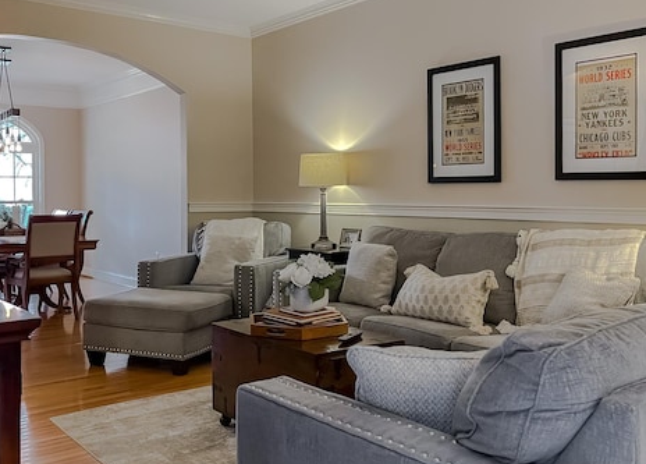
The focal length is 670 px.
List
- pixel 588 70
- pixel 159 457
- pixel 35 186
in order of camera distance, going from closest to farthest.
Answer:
1. pixel 159 457
2. pixel 588 70
3. pixel 35 186

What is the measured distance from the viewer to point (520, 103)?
4038 millimetres

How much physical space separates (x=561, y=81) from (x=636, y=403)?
296 centimetres

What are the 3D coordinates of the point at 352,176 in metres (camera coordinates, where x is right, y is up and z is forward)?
(0.23, 0.43, 5.16)

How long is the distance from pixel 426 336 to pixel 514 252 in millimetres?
764

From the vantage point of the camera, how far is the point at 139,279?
5050 mm

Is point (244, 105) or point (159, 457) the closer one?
point (159, 457)

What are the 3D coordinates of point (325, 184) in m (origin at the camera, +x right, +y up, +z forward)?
(0.01, 0.35, 4.95)

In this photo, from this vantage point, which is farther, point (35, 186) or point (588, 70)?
point (35, 186)

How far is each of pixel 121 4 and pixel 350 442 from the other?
15.4ft

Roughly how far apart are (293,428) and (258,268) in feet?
9.97

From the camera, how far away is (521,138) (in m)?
4.05

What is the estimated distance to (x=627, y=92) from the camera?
352cm

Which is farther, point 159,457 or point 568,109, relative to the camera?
point 568,109

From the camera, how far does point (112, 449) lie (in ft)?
10.1

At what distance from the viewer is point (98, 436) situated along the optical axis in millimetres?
3243

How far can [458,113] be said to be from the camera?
4358mm

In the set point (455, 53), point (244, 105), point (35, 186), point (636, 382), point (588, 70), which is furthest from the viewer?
point (35, 186)

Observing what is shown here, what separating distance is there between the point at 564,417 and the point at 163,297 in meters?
3.67

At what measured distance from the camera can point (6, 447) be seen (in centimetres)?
142

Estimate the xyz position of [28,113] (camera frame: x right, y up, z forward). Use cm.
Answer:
(-394, 158, 879)

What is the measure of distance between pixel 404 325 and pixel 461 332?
305 millimetres

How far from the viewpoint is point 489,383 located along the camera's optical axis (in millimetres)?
1255
